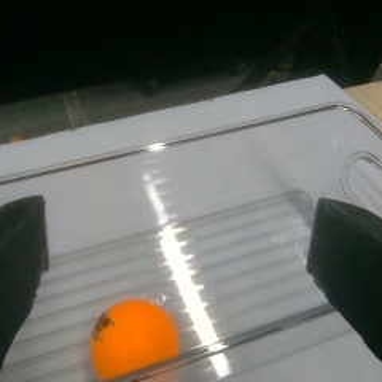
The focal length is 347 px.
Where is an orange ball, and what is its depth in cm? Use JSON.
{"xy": [134, 338], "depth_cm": 14.3}
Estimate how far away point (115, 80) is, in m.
1.285
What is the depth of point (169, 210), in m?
0.226
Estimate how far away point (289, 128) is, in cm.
19.3
